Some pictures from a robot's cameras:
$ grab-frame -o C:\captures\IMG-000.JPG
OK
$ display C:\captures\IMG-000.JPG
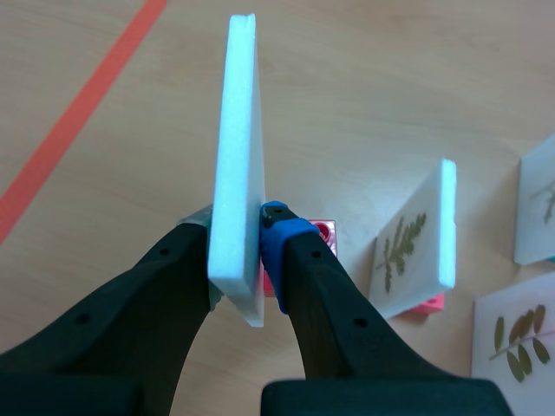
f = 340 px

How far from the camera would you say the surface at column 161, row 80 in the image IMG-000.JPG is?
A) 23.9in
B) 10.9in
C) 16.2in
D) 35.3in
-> B)
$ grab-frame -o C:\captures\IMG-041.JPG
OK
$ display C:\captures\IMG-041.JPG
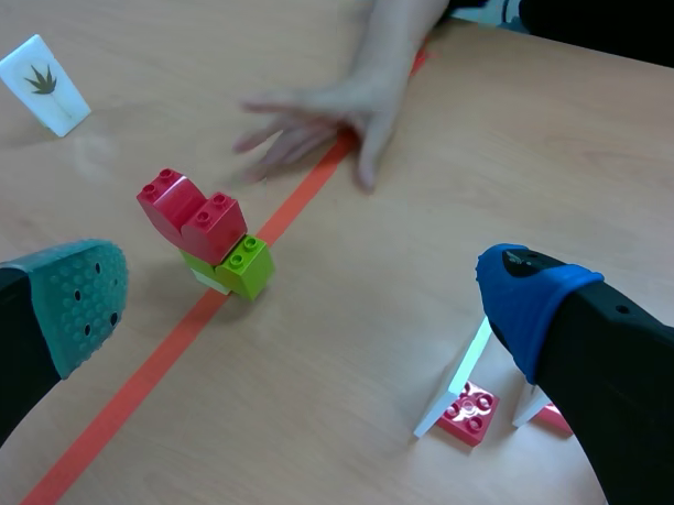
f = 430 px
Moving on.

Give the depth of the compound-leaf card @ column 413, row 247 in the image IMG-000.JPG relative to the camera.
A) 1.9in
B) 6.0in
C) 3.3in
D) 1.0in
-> B)
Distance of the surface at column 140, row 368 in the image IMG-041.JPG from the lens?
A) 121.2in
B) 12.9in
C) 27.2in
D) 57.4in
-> B)
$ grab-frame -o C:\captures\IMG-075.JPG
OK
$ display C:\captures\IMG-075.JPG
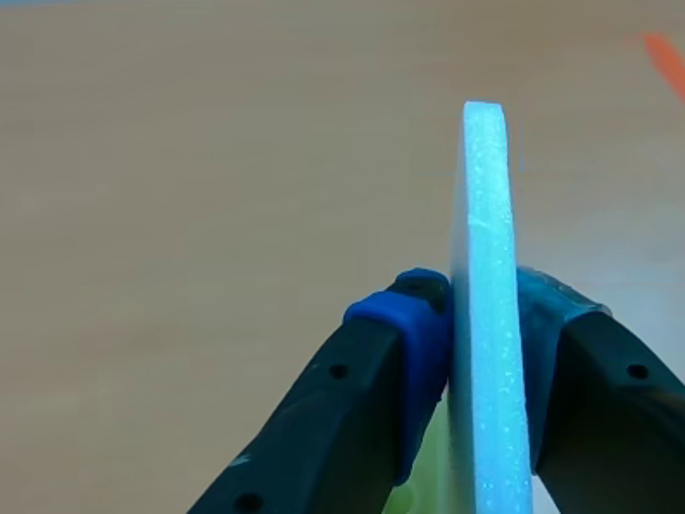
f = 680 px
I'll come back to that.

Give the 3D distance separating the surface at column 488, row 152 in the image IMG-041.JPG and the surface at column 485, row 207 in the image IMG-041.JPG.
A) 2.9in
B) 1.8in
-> A)
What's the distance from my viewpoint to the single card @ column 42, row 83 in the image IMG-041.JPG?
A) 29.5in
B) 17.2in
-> B)
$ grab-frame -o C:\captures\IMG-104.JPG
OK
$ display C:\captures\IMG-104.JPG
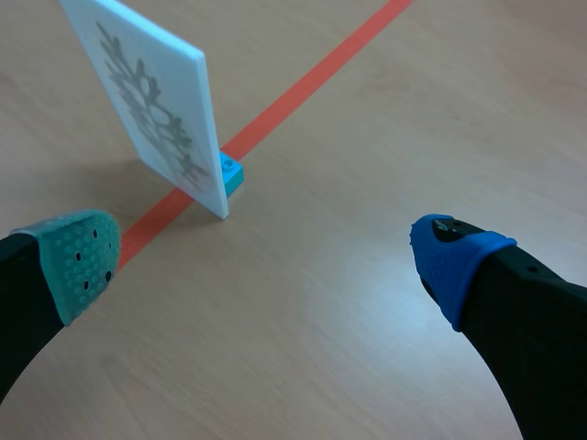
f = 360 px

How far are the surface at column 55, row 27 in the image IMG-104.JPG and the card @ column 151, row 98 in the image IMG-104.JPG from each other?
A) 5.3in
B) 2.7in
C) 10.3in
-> C)
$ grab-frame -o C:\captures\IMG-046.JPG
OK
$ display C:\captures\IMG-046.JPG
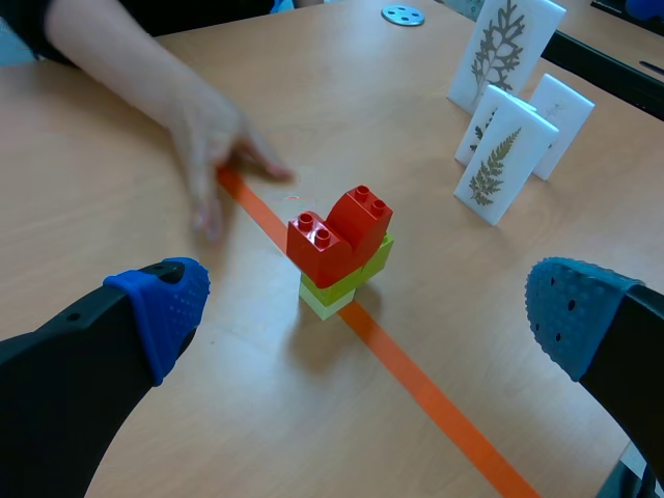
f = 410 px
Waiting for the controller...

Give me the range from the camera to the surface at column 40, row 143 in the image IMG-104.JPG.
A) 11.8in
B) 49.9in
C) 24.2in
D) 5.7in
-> A)
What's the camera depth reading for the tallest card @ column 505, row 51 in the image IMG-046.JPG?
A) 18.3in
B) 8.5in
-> A)
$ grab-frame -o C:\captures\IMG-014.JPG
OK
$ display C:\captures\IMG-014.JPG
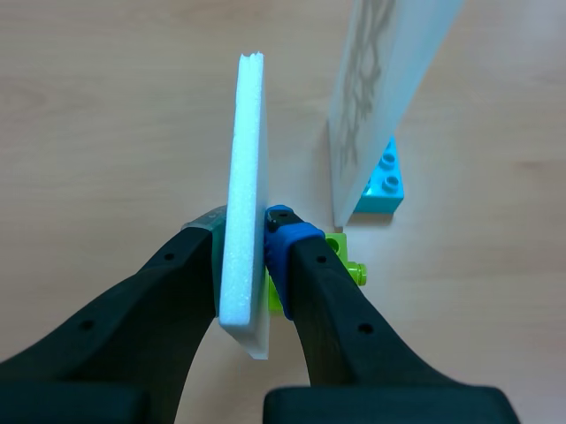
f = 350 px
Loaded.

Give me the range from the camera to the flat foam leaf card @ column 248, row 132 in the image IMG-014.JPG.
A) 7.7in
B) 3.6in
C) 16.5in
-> B)
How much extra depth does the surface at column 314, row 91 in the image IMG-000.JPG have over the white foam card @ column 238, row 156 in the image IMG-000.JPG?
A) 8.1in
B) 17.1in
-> A)
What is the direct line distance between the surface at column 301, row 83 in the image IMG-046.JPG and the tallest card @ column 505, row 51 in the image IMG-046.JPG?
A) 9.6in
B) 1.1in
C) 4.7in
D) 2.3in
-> A)
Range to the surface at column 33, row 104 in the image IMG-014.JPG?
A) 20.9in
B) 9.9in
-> B)
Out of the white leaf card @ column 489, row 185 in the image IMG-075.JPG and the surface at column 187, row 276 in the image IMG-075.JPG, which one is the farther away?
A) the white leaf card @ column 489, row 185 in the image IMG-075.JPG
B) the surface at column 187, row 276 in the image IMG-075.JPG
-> B)
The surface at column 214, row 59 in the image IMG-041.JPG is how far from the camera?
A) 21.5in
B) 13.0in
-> A)
